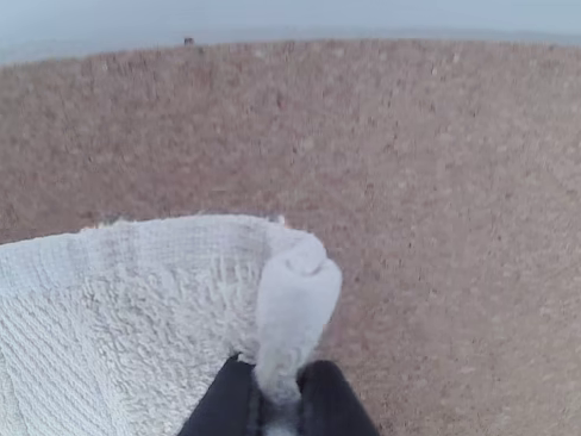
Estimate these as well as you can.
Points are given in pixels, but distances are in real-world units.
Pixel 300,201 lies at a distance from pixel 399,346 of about 4.1 centimetres.
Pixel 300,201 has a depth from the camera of 14.7 centimetres.
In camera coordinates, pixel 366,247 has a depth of 14.8 centimetres.
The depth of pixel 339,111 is 14.7 centimetres.
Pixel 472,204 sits 14.8 centimetres from the camera.
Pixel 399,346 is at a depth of 14.9 centimetres.
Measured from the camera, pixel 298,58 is 14.6 centimetres away.
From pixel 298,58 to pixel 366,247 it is 4.5 centimetres.
